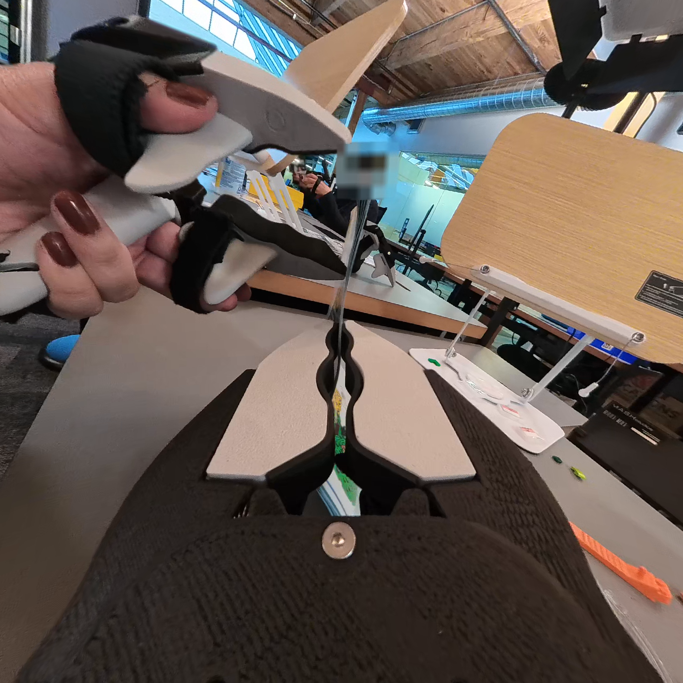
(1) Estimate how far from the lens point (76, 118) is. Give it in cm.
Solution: 10 cm.
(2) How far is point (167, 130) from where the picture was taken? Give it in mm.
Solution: 101 mm.
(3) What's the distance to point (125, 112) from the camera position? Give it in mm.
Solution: 96 mm.
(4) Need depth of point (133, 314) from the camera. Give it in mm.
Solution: 280 mm.
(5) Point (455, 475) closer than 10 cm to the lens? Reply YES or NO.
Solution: YES.
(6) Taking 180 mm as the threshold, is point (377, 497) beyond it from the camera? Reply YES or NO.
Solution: NO.
